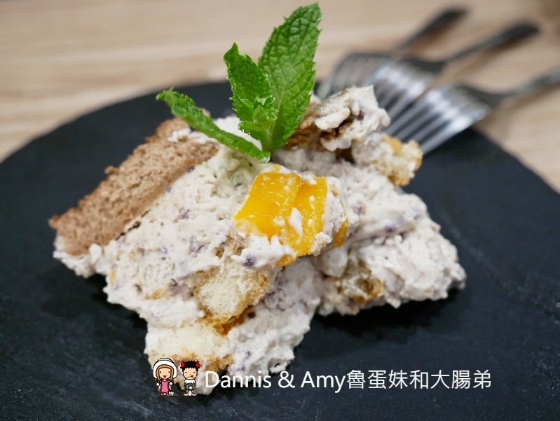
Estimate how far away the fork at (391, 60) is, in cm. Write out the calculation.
Endpoints: (319, 85), (457, 20)
Physical size ≈ 8.7 cm
Size in the image = √((457 − 319)² + (85 − 20)²) = 153 px
Focal length ≈ 610 px
Distance = focal length × physical size / size in the image = 610 × 8.7 / 153 = 34.7 cm
